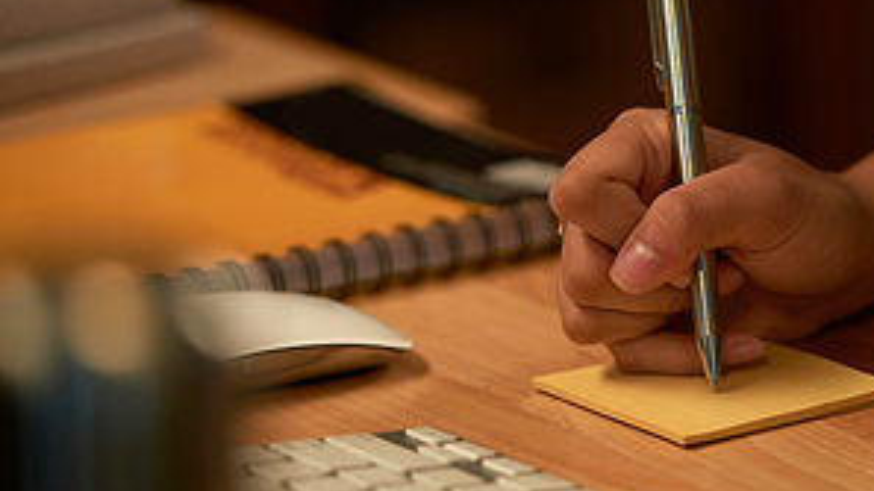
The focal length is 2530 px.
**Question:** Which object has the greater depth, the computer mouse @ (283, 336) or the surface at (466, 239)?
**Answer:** The surface at (466, 239), by depth.

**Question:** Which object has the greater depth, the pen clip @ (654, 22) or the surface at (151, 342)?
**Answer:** The pen clip @ (654, 22), by depth.

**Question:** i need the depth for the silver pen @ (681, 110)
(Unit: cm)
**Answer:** Estimated at 75.6cm.

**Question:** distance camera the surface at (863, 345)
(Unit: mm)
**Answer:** Depth: 793mm.

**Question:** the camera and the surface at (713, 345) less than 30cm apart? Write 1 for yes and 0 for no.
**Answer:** 0

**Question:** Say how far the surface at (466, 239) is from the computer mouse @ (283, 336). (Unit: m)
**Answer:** Around 0.139m.

